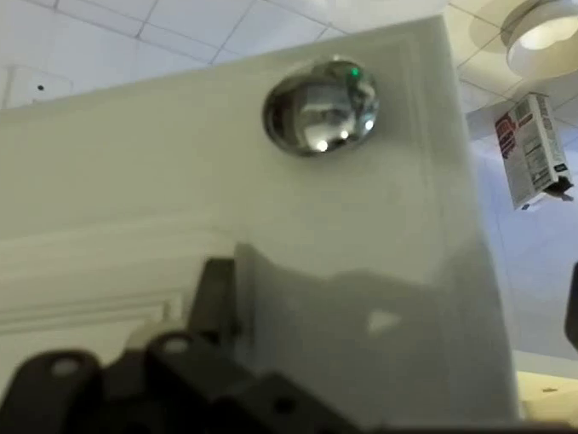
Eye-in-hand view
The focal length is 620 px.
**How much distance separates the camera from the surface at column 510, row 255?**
110.8 cm

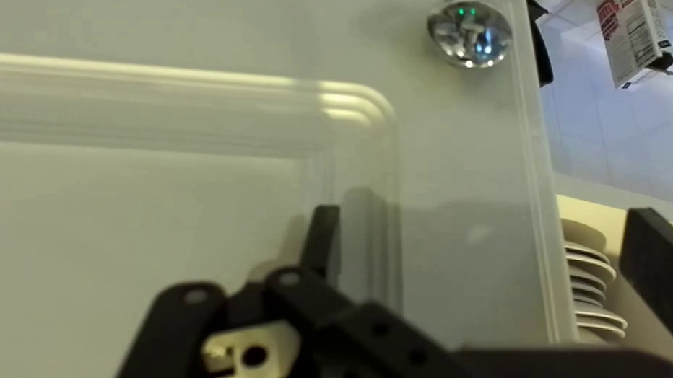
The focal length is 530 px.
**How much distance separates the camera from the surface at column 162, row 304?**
11.0 cm

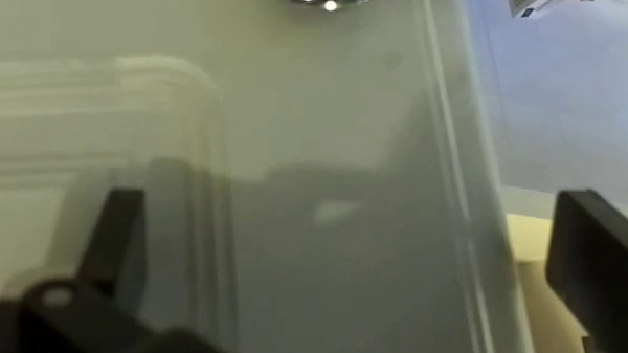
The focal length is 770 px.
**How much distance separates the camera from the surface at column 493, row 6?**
110.8 cm

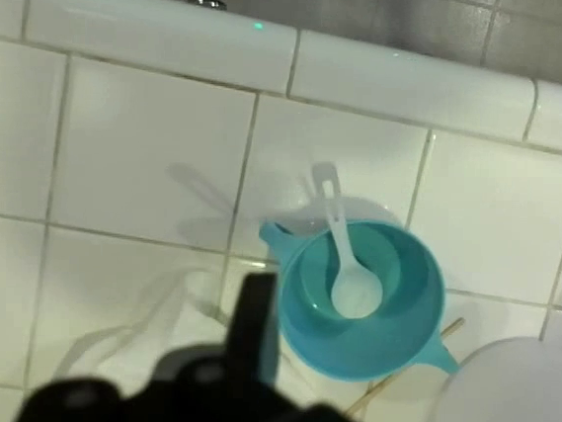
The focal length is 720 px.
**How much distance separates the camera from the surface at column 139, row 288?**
47.1 cm

